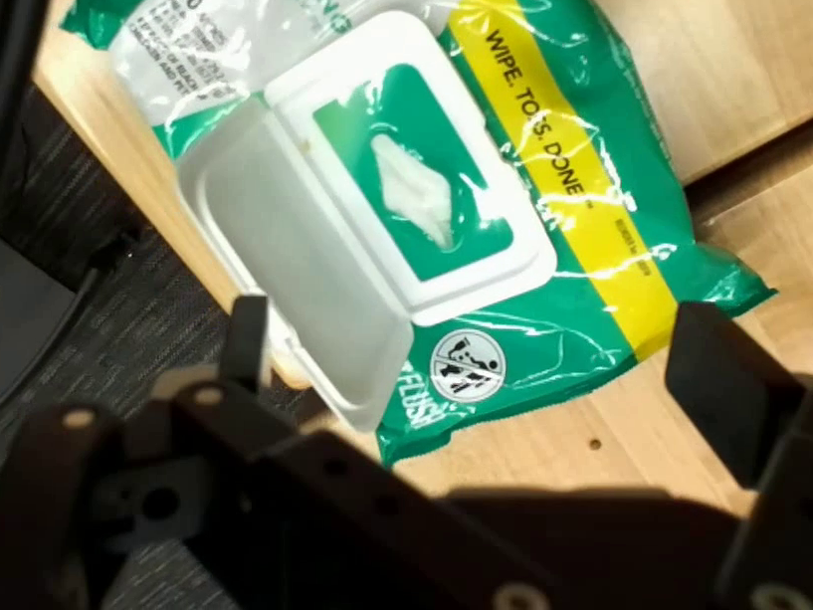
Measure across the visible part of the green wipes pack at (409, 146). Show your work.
Actual size ≈ 14.1 cm
Edge pixels: (224, 264), (606, 22)
Size in the image = √((606 - 224)² + (264 - 22)²) = 452 px
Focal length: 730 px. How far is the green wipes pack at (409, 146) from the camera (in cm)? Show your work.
Depth = focal length · actual size / size in the image = 730 · 14.1 / 452 = 22.8 cm
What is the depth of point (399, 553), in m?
0.076
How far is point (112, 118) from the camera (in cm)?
30.4
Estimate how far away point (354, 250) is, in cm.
27.2
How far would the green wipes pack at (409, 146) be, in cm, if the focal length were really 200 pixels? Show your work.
Depth = focal length · actual size / size in the image = 200 · 14.1 / 452 = 6.2 cm
